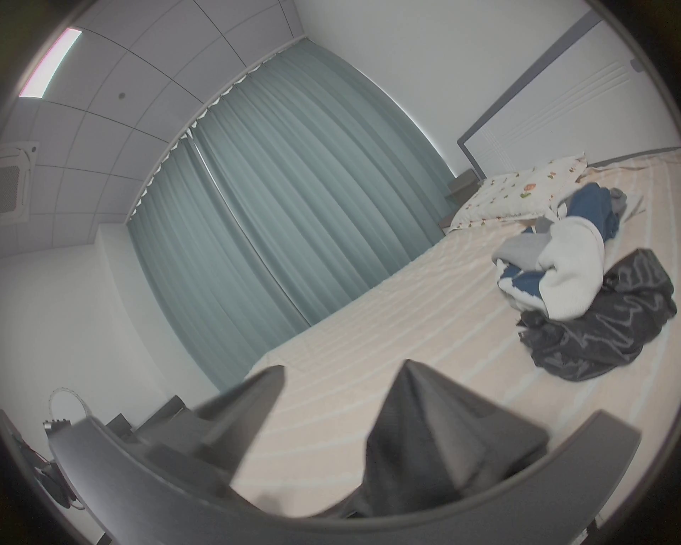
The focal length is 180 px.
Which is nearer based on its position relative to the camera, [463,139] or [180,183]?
[463,139]

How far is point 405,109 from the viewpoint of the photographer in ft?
3.699

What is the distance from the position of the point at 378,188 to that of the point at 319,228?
0.554 metres

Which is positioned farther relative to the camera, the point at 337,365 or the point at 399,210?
the point at 399,210

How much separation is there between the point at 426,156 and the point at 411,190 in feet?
1.098

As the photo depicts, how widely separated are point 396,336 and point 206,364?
2.371m

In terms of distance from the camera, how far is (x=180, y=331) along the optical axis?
172.1cm

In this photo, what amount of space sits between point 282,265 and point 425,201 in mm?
1281

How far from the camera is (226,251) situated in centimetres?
150.7

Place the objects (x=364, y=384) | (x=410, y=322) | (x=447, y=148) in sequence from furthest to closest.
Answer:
(x=447, y=148), (x=410, y=322), (x=364, y=384)

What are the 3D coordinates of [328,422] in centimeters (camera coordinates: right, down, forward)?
(-2.4, 31.3, 32.1)

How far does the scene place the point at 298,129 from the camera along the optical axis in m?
1.289

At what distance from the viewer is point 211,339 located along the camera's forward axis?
66.38 inches

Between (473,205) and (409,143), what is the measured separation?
0.848 meters

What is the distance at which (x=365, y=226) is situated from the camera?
1.376 metres

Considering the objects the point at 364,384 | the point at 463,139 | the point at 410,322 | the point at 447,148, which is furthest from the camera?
the point at 447,148

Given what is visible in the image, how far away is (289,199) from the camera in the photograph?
1.392 meters

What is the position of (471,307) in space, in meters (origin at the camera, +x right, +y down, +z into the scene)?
(0.301, 0.079, 0.362)

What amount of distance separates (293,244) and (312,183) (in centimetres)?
50.7

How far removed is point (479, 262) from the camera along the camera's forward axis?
0.492 metres

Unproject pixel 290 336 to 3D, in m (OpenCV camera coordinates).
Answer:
(-0.448, 0.573, 1.579)

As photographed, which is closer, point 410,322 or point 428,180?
point 410,322

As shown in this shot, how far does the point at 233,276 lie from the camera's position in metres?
1.540
